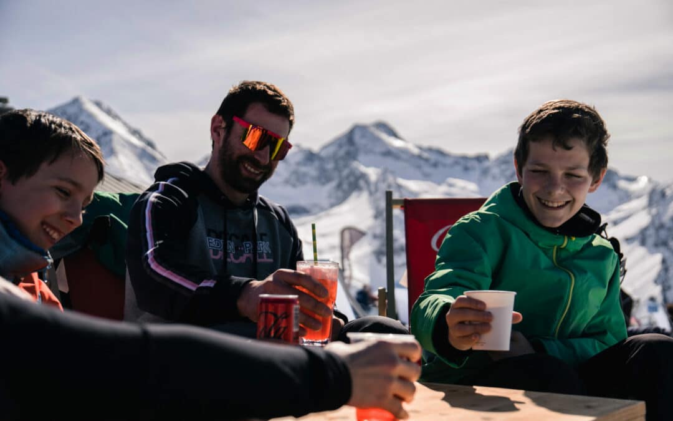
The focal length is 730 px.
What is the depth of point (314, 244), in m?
2.746
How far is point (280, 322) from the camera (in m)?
1.926
